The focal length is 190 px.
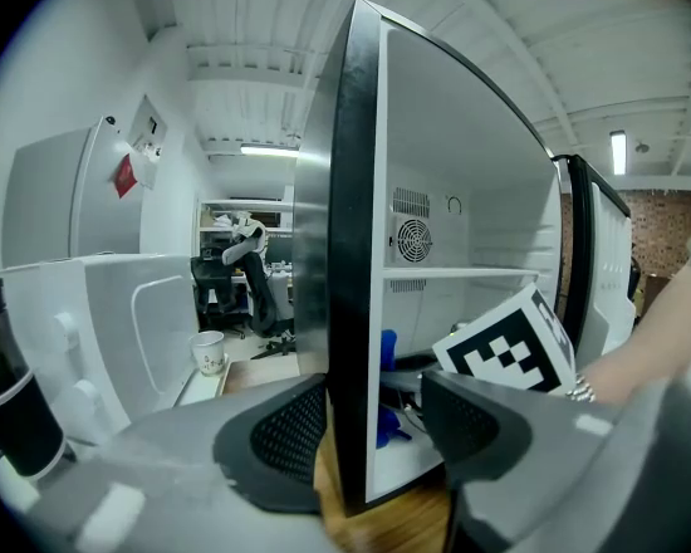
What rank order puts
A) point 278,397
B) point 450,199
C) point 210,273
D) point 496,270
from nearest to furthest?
point 278,397, point 496,270, point 450,199, point 210,273

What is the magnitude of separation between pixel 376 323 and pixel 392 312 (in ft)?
0.89

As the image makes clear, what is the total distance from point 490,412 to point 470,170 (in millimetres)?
397

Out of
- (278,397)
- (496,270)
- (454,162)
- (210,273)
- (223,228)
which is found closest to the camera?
(278,397)

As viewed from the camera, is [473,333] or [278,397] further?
[473,333]

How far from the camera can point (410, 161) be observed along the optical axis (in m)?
0.29

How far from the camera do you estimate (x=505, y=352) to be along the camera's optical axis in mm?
78

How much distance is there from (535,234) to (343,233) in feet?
1.26

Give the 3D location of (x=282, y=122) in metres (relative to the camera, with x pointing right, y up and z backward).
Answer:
(-0.964, 2.166, -2.246)

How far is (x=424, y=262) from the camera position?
1.137 feet

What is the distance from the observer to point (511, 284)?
293 mm

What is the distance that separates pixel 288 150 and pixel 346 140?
9.979 feet

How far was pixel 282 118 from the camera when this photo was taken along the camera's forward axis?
2173 millimetres

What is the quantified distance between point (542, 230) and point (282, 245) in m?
3.07

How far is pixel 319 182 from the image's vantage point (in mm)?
104

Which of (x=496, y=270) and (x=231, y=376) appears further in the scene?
(x=231, y=376)

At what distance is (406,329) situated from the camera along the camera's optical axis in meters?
0.36

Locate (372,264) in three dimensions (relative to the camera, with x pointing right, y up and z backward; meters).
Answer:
(0.013, 0.006, -0.090)

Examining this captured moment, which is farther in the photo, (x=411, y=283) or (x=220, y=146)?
(x=220, y=146)

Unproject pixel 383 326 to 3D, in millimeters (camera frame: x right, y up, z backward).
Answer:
(71, -94, -346)

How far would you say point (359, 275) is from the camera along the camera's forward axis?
0.288 feet

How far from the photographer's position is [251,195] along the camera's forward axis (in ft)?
11.11

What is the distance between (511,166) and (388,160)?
225mm
